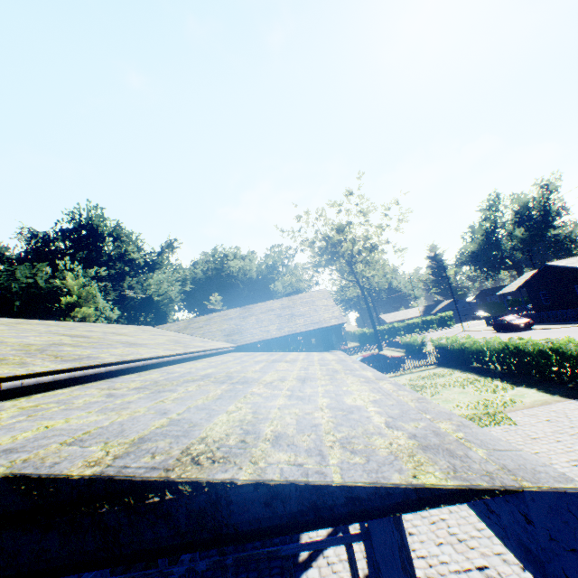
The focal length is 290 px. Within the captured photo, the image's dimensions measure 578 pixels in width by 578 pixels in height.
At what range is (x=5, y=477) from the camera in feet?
4.25

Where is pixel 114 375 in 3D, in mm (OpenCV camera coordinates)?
(-2676, 1321, 4426)

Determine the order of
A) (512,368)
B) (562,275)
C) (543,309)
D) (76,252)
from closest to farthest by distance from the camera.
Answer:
1. (512,368)
2. (562,275)
3. (543,309)
4. (76,252)

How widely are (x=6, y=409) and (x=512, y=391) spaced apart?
16.6 metres

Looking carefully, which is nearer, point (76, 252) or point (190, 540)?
point (190, 540)

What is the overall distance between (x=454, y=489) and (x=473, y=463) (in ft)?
0.90

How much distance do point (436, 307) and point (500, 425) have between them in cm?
6998

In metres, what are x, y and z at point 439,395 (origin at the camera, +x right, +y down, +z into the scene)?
(7.65, 5.40, 14.70)

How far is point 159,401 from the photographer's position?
271cm

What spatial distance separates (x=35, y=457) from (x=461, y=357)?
77.5 feet

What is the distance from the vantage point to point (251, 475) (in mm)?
1249

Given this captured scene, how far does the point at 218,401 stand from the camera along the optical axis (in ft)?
8.80

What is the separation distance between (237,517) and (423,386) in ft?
59.7

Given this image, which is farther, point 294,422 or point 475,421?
point 475,421

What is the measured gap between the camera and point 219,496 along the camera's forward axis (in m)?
1.21

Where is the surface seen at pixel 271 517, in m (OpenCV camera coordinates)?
(-0.07, 0.93, 1.18)

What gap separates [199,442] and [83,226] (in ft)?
166

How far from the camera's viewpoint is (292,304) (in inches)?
596

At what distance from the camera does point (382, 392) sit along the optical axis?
301 cm

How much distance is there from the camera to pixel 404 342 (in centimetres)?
3231

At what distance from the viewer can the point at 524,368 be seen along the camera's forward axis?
46.4 ft

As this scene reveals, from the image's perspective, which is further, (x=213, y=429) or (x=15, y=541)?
(x=213, y=429)

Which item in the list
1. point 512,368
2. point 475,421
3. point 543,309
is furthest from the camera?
point 543,309
